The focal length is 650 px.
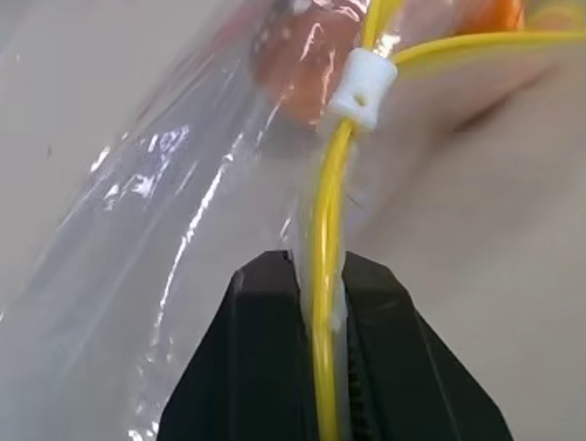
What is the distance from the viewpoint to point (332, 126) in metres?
0.089

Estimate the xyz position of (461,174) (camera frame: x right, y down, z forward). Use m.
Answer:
(0.040, -0.011, 0.160)

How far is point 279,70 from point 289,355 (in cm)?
14.0

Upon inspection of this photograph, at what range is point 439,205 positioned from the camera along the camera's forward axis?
0.157m

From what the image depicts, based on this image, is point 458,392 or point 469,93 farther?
point 469,93

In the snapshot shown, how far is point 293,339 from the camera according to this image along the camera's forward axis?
0.070 m

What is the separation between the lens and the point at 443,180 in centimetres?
16.1

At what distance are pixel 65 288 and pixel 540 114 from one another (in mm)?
145

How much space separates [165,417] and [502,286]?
0.092m

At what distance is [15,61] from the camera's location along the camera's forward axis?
343mm

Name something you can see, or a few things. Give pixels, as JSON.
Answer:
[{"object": "clear plastic bag", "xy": [190, 146]}]

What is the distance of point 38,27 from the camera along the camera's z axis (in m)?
0.355

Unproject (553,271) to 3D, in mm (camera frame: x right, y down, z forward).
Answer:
(52, 10, 136)

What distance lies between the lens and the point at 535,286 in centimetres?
13.6

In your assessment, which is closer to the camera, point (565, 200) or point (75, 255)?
point (565, 200)

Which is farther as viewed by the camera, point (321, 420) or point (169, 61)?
point (169, 61)

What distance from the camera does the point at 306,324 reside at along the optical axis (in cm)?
7.3
